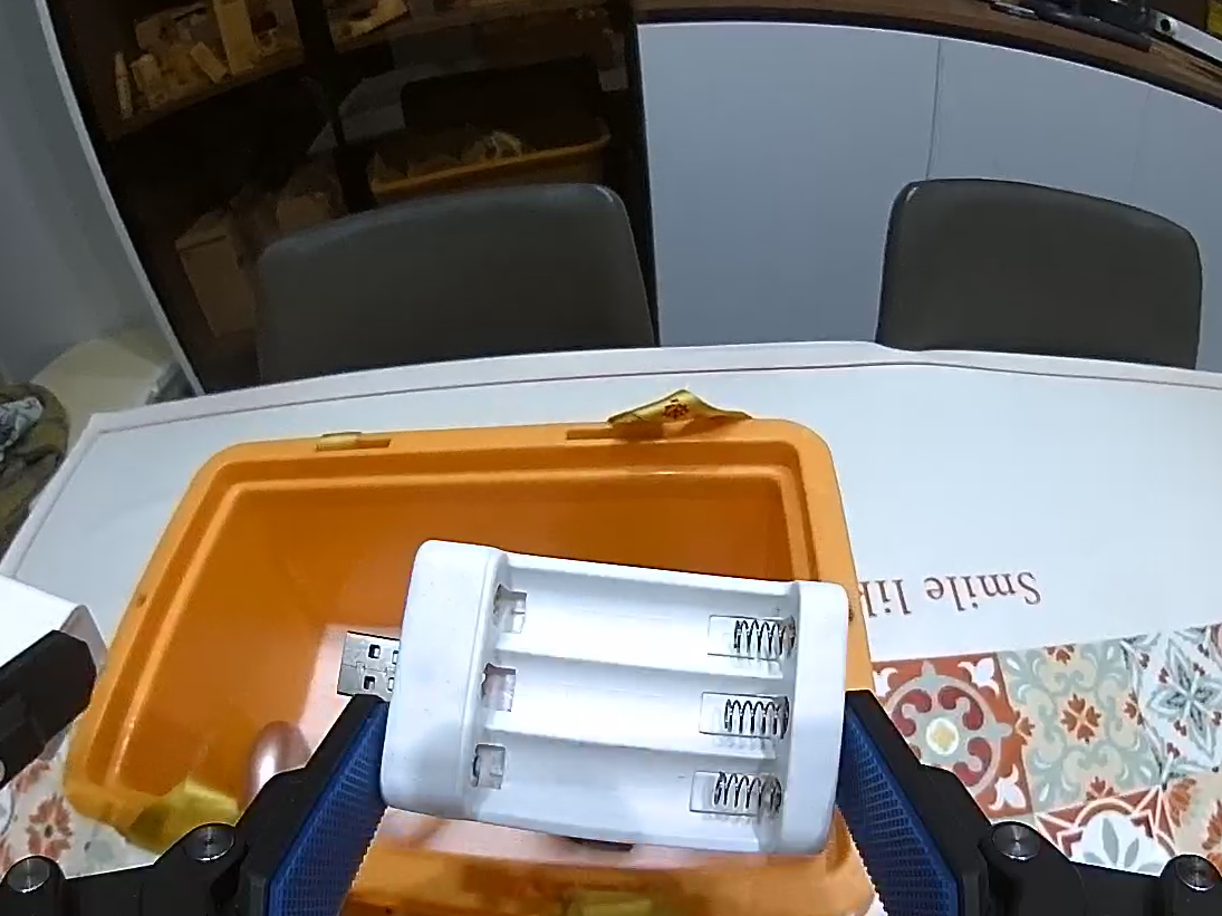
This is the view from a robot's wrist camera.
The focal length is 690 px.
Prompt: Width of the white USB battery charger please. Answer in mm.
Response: 47 mm

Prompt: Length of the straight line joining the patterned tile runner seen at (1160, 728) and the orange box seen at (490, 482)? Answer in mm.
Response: 406 mm

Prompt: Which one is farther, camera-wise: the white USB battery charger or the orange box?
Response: the orange box

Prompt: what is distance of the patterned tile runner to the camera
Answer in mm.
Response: 302 mm

